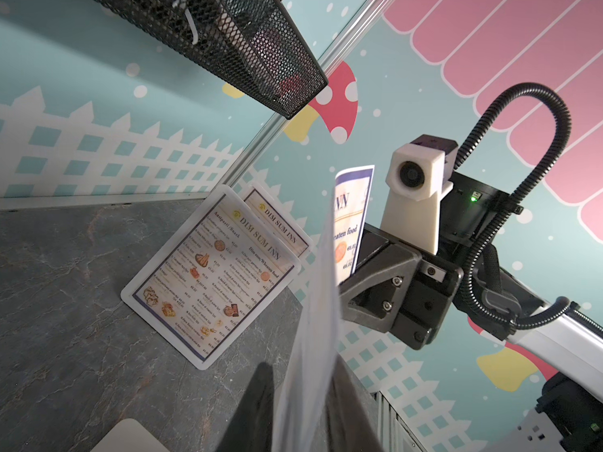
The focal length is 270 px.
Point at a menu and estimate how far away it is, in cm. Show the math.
Pixel: (225, 266)
Endpoints: (171, 238), (254, 317)
Apparent size = √((254 - 171)² + (317 - 238)²) = 115 px
True size ≈ 16.4 cm
Depth = focal length · true size / apparent size = 270 · 16.4 / 115 = 38.5 cm
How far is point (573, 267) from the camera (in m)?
0.601
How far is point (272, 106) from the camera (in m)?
0.373
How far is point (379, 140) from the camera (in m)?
0.707
